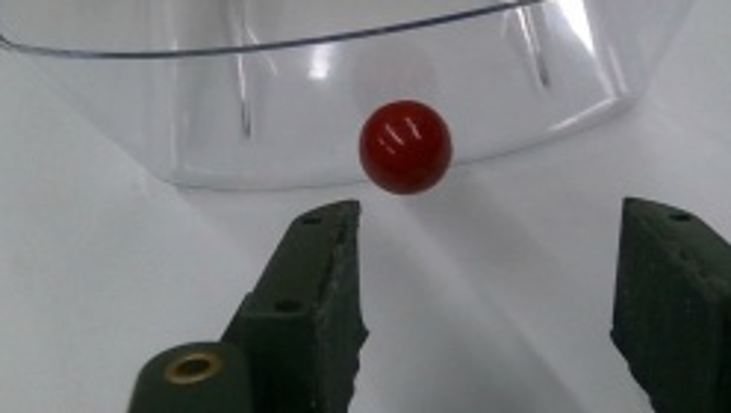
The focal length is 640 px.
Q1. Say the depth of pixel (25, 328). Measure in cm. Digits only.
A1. 14.6

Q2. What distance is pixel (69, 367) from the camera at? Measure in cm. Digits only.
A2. 13.9

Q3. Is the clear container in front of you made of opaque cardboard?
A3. No, it's see-through, like plastic.

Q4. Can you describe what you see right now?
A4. A shiny round ball sits next to a clear container on a pale surface, with my two gripper fingers open in the foreground.

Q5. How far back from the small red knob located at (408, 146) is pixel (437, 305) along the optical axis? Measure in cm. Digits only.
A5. 2.1

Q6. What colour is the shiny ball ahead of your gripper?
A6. Dark red.

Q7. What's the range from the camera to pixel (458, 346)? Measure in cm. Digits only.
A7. 12.8

